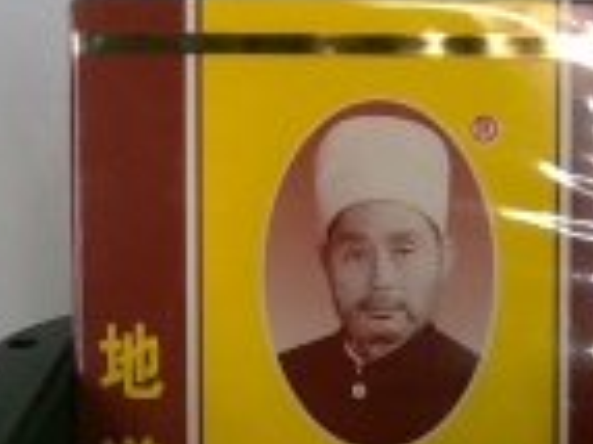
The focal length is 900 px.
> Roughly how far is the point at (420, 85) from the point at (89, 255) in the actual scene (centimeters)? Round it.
3 cm.
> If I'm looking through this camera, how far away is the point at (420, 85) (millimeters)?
83 mm.
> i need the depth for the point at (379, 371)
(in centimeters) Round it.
8 cm.
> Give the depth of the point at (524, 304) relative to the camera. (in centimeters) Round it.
8 cm.
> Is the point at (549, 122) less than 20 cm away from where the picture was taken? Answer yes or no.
Yes.
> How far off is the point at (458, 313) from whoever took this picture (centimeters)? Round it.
8 cm.
